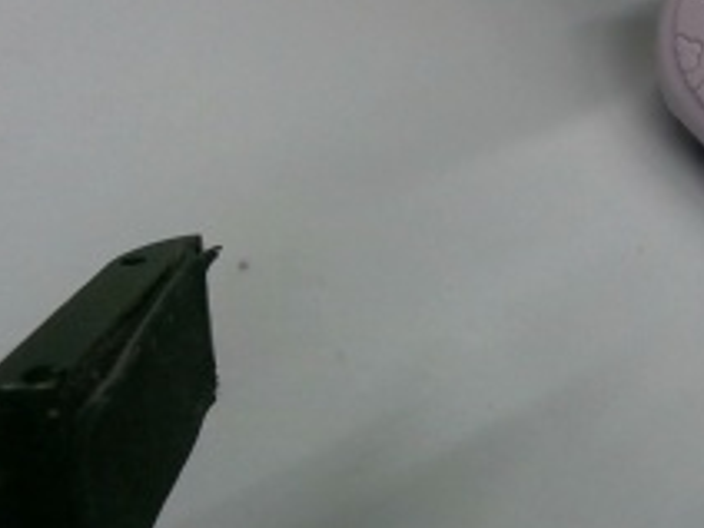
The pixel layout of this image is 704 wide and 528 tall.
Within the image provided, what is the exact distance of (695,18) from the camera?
6.56 inches

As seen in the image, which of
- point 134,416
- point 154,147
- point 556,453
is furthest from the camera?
point 154,147

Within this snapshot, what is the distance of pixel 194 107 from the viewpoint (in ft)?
0.604

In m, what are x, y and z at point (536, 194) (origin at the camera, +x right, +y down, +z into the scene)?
(0.044, -0.017, 0.170)

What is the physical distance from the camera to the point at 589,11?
20.9cm

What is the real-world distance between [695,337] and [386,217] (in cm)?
7.2

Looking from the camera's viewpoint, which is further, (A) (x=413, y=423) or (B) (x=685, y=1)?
(B) (x=685, y=1)

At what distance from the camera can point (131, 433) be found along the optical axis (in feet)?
0.239

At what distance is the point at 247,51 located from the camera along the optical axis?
7.76 inches

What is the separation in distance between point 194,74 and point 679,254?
129 millimetres

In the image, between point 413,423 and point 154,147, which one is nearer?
point 413,423

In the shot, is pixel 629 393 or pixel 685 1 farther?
pixel 685 1

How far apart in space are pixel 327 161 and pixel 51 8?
0.312 ft

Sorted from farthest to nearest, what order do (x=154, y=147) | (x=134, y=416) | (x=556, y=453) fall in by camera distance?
(x=154, y=147), (x=556, y=453), (x=134, y=416)

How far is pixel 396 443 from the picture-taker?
0.448 ft

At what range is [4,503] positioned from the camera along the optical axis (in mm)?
66

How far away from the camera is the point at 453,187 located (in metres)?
0.171

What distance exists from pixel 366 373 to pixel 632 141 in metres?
0.094

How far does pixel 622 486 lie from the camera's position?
0.132 meters

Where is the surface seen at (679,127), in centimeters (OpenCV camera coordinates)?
(8.7, -3.6, 18.2)

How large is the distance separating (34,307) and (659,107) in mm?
159

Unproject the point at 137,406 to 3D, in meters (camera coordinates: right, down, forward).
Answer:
(-0.021, 0.014, 0.074)

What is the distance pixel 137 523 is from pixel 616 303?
113 mm
